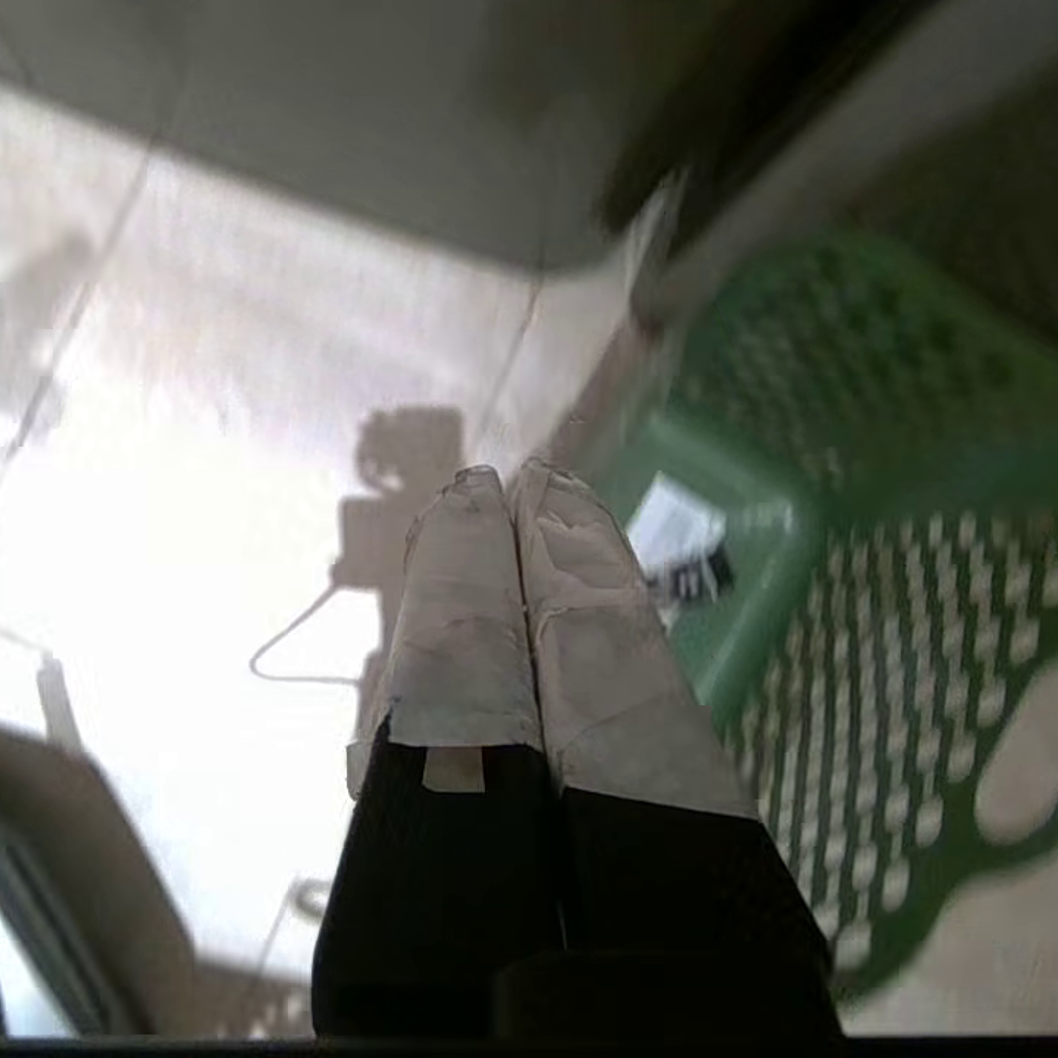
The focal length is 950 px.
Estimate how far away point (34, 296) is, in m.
0.77
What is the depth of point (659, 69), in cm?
48.6
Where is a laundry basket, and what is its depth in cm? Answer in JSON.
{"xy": [908, 457], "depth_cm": 67.5}
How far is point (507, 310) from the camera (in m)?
0.81
